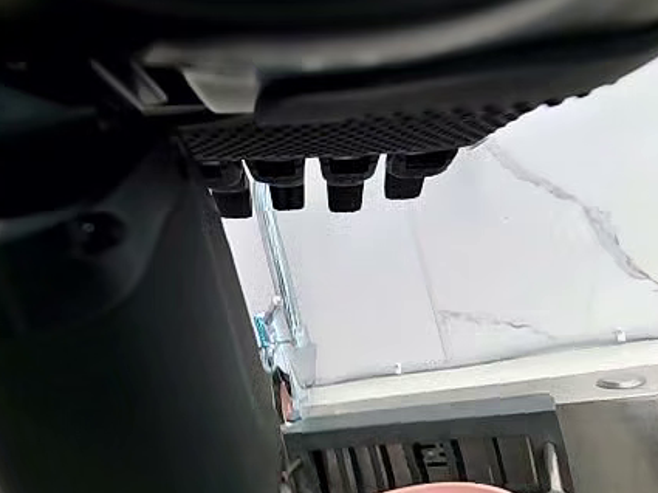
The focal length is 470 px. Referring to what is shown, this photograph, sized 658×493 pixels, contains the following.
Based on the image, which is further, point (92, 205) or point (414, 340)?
point (414, 340)

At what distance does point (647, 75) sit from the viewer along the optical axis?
0.444m

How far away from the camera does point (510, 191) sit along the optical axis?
0.482 metres

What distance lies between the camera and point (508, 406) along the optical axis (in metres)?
0.332

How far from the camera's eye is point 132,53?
0.165ft

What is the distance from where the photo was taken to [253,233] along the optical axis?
58.4 centimetres

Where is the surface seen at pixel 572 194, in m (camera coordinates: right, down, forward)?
(0.233, -0.048, 0.462)

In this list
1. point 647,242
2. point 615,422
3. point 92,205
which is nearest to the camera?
point 92,205

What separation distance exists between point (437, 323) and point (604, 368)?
159 mm

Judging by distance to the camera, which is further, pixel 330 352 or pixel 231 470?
pixel 330 352

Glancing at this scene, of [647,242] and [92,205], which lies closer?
[92,205]

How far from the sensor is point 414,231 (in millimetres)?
516

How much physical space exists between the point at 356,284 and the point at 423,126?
0.469 metres

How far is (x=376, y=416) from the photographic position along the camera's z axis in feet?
1.212

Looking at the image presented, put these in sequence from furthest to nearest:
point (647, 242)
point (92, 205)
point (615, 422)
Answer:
point (647, 242) → point (615, 422) → point (92, 205)

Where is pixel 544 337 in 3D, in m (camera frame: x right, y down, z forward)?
(0.215, 0.091, 0.466)

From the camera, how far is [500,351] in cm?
48.0

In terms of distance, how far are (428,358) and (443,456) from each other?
17.9 centimetres

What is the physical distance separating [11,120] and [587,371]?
45.3 cm

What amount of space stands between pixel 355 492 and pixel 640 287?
0.320m

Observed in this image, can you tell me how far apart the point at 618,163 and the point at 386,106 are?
1.543 ft

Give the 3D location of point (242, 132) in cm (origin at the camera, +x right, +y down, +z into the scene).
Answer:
(-1.3, -1.7, 7.1)

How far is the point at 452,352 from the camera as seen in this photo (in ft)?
1.630
